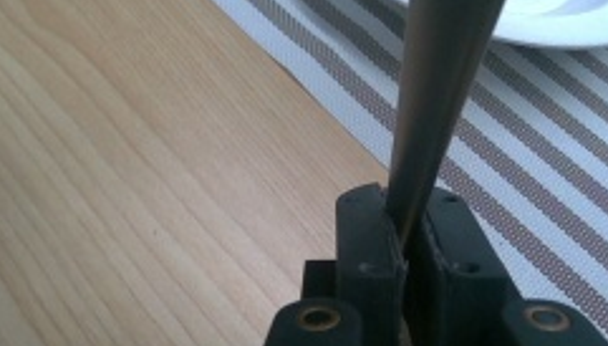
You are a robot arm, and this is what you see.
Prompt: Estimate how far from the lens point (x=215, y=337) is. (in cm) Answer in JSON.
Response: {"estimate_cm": 18.5}

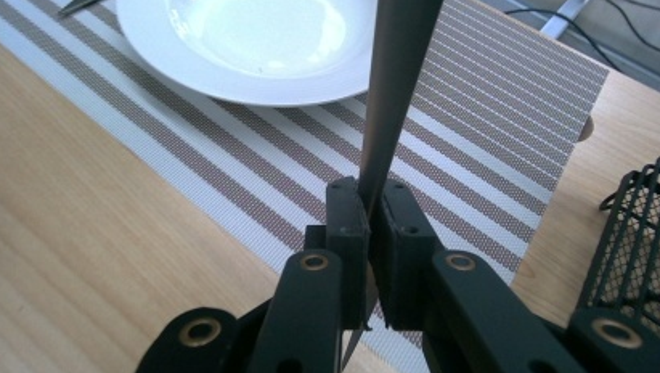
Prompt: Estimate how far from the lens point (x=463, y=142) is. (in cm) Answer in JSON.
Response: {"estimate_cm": 24.1}

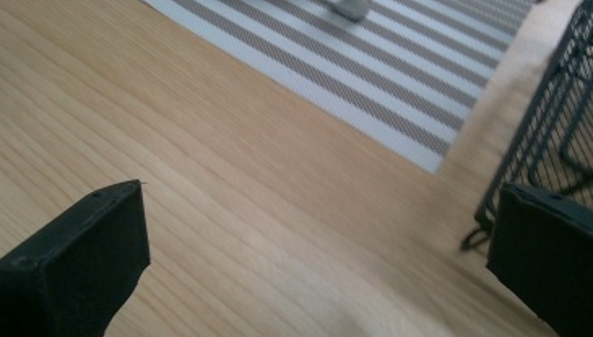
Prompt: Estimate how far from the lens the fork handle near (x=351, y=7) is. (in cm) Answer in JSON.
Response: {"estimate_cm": 26.6}

